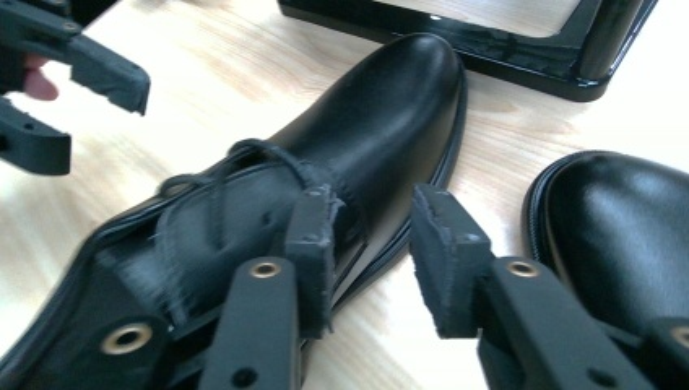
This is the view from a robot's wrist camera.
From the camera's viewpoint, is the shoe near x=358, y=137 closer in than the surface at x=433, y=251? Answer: no
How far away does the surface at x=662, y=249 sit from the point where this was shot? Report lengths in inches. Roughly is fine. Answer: 5 in
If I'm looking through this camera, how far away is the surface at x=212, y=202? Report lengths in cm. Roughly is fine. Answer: 12 cm
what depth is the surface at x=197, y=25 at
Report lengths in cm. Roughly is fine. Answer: 36 cm
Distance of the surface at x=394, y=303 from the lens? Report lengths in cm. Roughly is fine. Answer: 18 cm
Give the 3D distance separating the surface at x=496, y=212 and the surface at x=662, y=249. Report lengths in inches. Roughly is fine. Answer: 3 in
